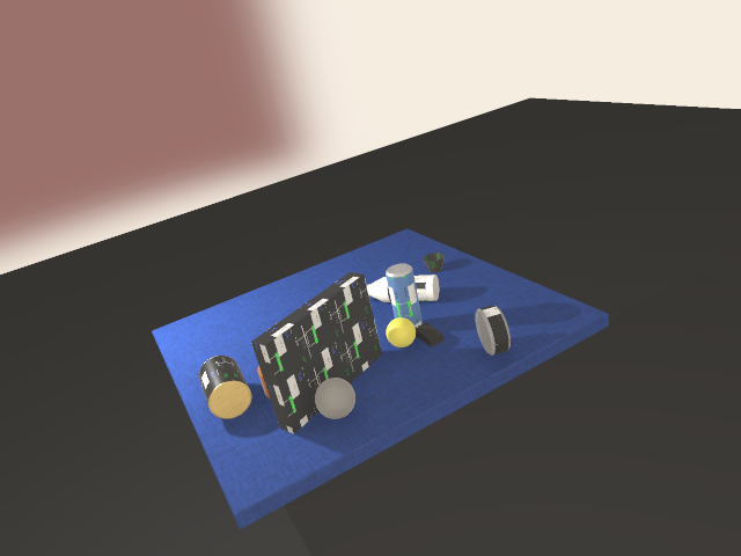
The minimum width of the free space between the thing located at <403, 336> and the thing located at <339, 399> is 15.3 cm.
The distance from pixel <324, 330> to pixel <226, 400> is 21.1 cm.
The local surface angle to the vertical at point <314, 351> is 0°.
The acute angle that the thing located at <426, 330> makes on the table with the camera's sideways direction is 62°.
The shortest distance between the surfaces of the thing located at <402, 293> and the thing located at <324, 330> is 7.3 cm.
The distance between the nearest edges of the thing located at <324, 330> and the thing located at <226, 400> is 8.1 cm.
